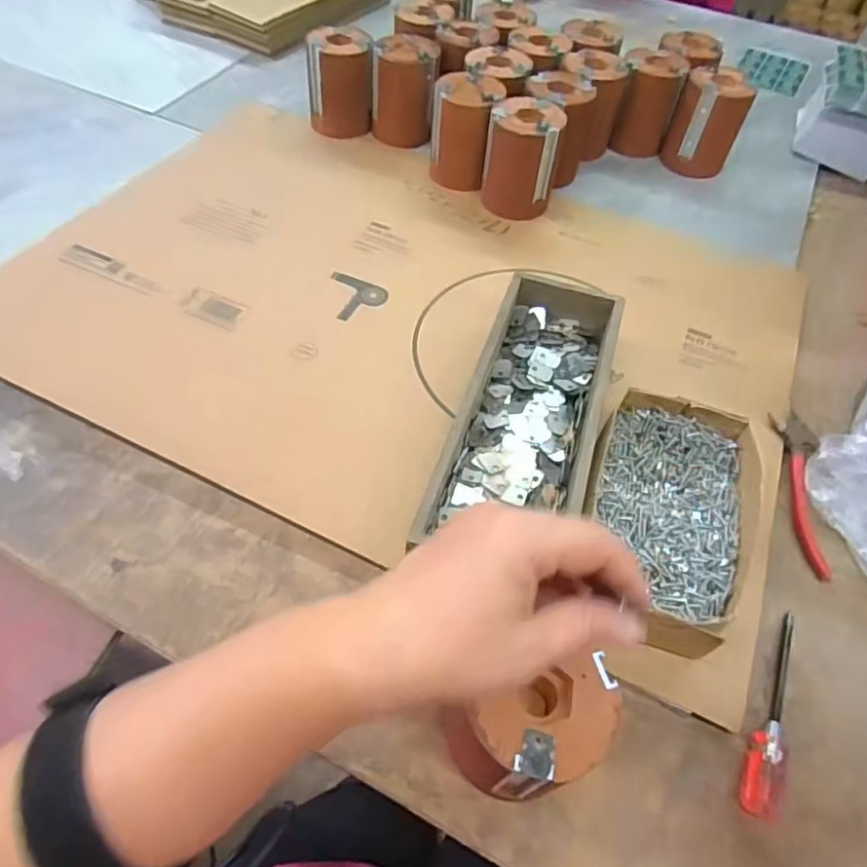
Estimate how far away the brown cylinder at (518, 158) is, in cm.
65.5
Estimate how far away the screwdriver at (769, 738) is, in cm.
38.2
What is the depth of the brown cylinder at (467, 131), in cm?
68.3
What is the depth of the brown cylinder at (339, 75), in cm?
73.3
